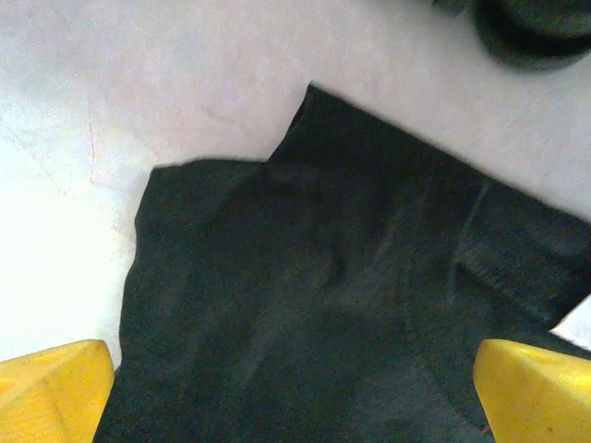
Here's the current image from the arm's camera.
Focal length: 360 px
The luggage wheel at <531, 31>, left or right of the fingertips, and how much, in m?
The left/right displacement of the luggage wheel at <531, 31> relative to the tool tip is 0.101 m to the right.
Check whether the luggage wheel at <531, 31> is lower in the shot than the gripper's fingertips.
No.
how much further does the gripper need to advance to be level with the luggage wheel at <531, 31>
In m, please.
Moving straight along its axis, the tool tip reaches the level of the luggage wheel at <531, 31> after 0.102 m.
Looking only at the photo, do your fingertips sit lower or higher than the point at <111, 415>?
In the photo, the fingertips appear higher than the point at <111, 415>.
